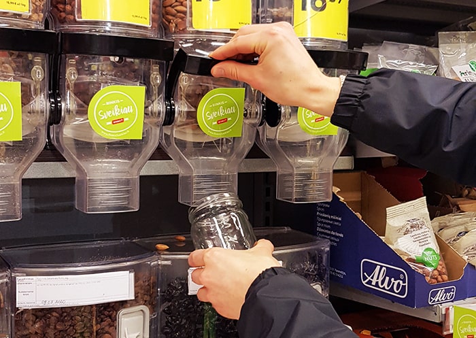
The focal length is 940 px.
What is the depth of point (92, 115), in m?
1.286
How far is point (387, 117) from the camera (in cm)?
134.8
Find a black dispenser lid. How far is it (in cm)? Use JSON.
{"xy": [115, 46], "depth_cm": 128.3}
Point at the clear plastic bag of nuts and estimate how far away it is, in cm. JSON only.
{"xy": [415, 239], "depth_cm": 163.3}
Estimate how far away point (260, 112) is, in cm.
144.3
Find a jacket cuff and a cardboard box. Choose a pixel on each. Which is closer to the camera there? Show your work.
Jacket cuff: at (348, 101), depth ≈ 135.8 cm
Cardboard box: at (372, 249), depth ≈ 162.6 cm
Depths: 135.8 < 162.6
Closer: jacket cuff
